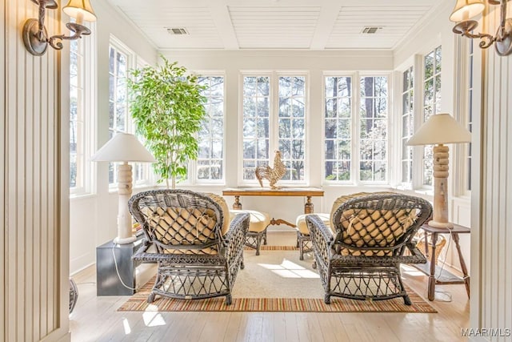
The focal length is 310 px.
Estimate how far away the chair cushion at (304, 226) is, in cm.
337.9
